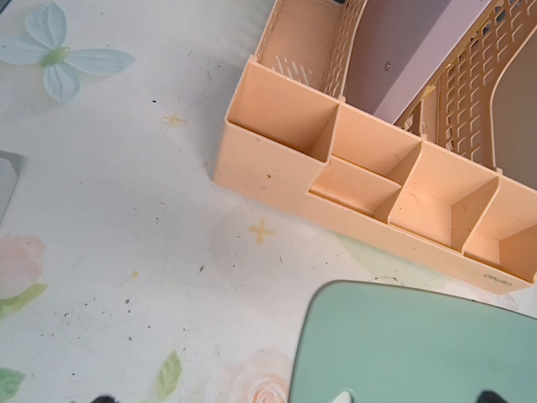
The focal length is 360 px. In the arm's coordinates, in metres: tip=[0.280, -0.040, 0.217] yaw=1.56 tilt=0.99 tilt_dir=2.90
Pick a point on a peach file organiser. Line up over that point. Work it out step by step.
Peach file organiser: pixel (356, 169)
Where the gripper would land: (202, 399)
Offset right in the picture ≈ 0.105 m
Offset up in the picture ≈ 0.164 m
Picture right, in the arm's axes = (cos(yaw), sin(yaw)) = (cos(1.56), sin(1.56)) = (0.011, 1.000)
Picture up, in the arm's axes = (-sin(yaw), cos(yaw)) = (-1.000, 0.011)
Move = offset right * picture right + offset up * picture up = 0.105 * (0.011, 1.000) + 0.164 * (-1.000, 0.011) = (-0.163, 0.107) m
Goal = tip + move = (0.280, -0.040) + (-0.163, 0.107) = (0.117, 0.067) m
Distance to move = sqrt((-0.163)^2 + 0.107^2) = 0.195 m
Already lined up (within 0.02 m)? 0.195 >= 0.02, so no
